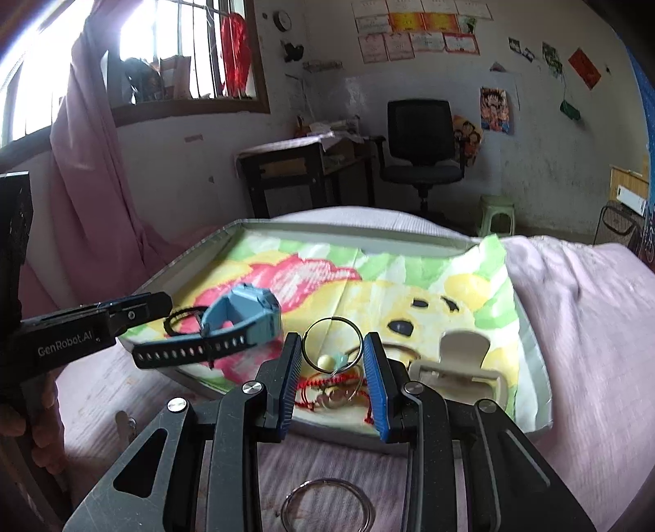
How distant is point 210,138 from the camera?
0.821 metres

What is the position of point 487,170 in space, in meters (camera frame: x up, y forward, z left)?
(0.831, 1.560, -1.240)

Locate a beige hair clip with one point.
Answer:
(458, 364)

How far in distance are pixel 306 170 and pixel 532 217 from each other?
1912mm

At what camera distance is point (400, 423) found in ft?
0.209

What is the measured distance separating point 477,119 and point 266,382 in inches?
84.00

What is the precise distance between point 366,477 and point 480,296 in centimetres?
19.7

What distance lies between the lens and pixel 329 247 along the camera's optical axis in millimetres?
326

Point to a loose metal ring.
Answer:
(327, 505)

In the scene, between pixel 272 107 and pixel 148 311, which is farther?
pixel 272 107

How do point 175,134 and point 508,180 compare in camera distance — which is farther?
point 508,180

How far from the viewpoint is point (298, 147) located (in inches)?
33.96

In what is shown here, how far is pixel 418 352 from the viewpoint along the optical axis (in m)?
0.179

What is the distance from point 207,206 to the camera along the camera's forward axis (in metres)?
0.861

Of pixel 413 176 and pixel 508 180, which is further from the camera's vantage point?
pixel 508 180

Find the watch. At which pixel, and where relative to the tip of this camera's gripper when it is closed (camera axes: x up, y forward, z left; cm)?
(241, 324), offset (0.6, 2.4, 5.8)

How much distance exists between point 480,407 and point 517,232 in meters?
2.119

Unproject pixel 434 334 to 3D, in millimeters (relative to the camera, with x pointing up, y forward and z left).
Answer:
(-49, 193, -87)

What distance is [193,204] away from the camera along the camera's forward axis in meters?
0.798

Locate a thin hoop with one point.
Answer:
(333, 346)

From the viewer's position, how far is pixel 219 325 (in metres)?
0.174
